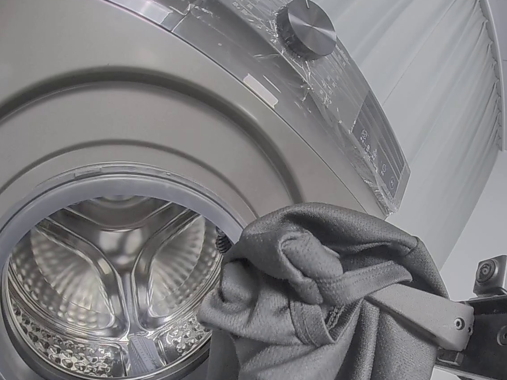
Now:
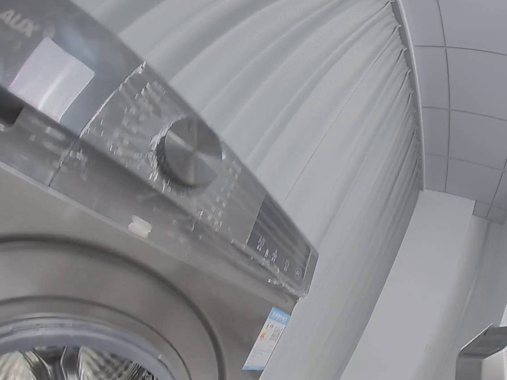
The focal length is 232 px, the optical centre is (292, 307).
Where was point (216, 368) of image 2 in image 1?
hidden
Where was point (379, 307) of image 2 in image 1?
[446, 270]
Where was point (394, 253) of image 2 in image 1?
[468, 214]
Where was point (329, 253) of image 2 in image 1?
[402, 200]
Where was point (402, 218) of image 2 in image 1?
[479, 177]
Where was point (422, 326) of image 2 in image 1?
hidden
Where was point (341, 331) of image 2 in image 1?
hidden
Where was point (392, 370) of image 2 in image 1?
hidden
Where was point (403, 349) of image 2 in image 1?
hidden
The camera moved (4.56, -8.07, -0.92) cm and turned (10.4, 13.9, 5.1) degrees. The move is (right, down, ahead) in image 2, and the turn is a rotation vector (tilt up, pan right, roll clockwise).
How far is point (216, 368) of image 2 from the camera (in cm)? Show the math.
Match in image 1: hidden, so can't triangulate
Estimated depth ≈ 31.9 cm
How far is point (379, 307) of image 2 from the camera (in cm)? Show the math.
Match in image 1: (446, 270)
Lens distortion: too large to triangulate
Estimated depth ≈ 248.6 cm
